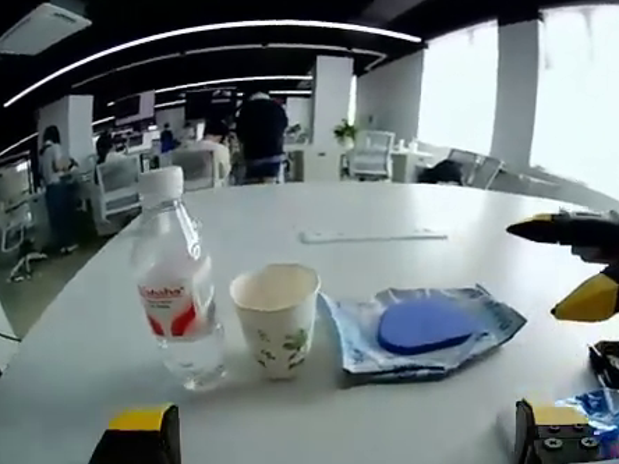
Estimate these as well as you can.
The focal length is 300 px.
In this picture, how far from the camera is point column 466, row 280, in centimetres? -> I'd say 39.1 centimetres.
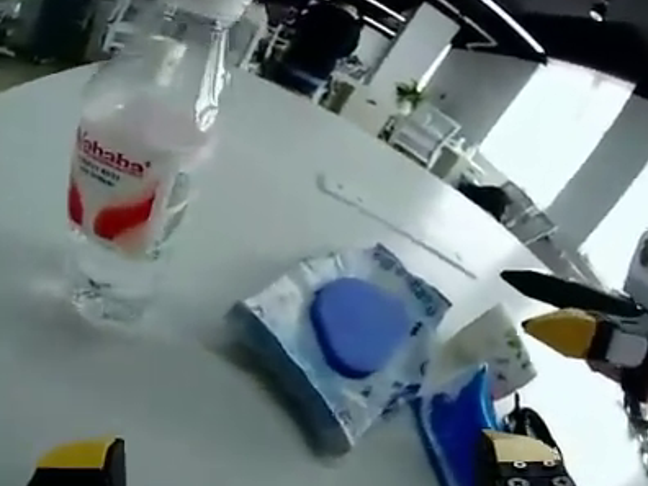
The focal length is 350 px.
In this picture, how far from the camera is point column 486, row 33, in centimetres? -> I'd say 428.1 centimetres.
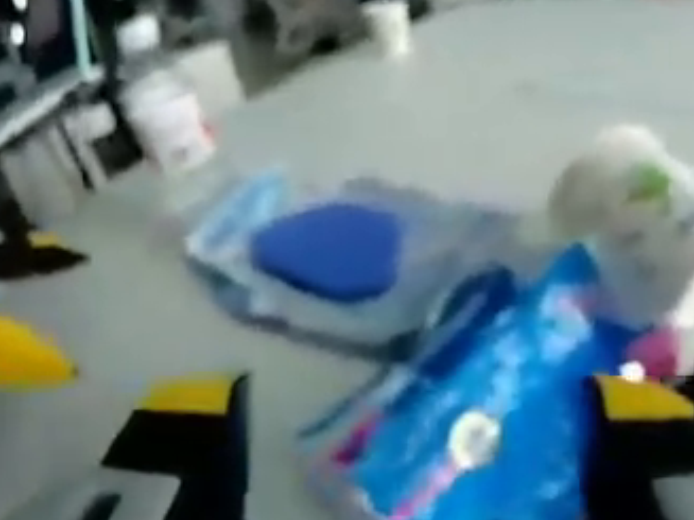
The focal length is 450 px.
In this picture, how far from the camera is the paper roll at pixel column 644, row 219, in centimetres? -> I'd say 15.0 centimetres.
